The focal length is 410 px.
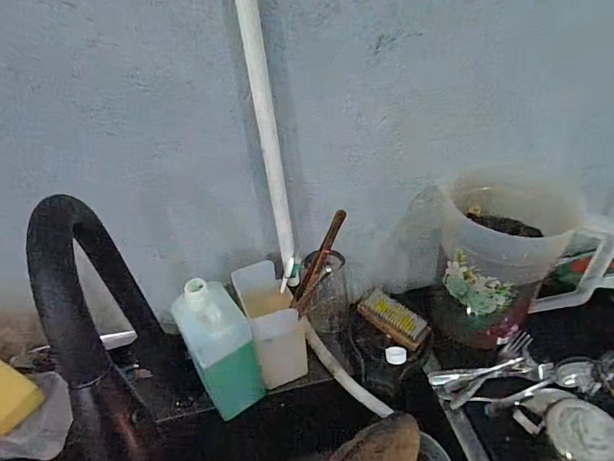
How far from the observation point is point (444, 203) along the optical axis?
0.571 meters

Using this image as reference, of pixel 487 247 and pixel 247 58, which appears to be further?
pixel 487 247

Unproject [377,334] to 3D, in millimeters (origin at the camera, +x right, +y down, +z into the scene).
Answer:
(108, 157, 624)

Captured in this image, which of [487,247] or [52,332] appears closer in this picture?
[52,332]

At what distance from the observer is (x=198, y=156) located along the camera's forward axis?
493mm

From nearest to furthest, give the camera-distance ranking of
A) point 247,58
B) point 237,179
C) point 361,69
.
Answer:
point 247,58 < point 361,69 < point 237,179

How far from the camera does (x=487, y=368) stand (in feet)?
1.999

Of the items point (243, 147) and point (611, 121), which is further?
point (611, 121)

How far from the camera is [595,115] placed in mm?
607

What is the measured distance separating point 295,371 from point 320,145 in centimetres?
32.6

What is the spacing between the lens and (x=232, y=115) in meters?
0.464

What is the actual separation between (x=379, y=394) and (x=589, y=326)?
1.283ft

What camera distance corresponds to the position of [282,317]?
503mm

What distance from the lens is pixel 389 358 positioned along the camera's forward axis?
0.597 metres

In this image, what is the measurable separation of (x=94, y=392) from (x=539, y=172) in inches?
25.88

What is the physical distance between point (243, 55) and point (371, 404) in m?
0.480

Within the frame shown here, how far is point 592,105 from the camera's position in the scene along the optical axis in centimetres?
60.1

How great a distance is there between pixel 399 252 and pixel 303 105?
30.6 cm

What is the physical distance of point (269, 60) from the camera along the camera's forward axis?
426 mm

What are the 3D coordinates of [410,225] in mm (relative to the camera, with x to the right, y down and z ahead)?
(160, -8, 634)

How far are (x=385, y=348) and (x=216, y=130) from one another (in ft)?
1.277

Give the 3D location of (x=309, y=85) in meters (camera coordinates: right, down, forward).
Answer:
(0.003, -0.161, 0.459)

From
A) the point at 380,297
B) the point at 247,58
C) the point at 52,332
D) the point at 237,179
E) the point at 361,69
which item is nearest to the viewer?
the point at 52,332
